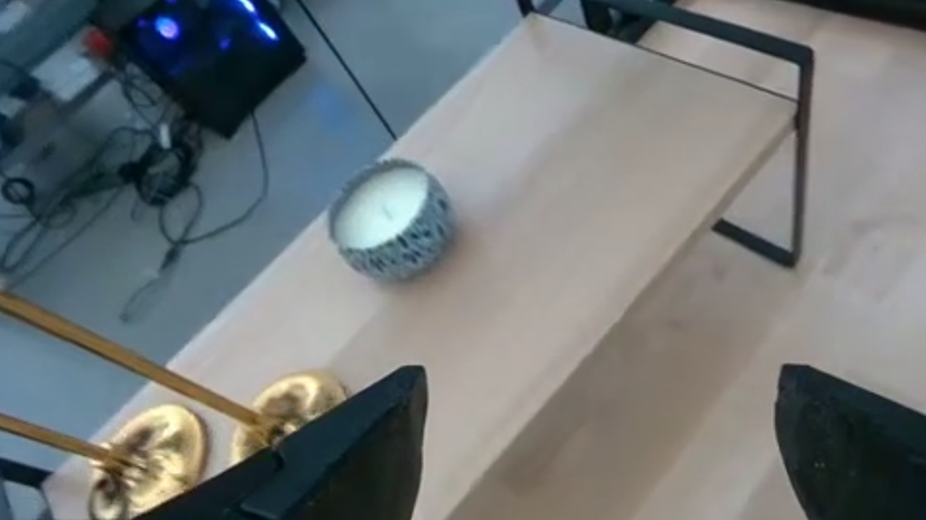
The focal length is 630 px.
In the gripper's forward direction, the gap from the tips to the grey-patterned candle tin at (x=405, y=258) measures 194 mm.
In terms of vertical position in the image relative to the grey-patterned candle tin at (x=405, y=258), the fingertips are further down.
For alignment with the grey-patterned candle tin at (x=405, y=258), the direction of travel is left.
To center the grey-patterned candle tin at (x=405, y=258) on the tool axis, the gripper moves 75 mm to the left and 41 mm down.
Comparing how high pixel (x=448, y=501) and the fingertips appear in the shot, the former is lower.
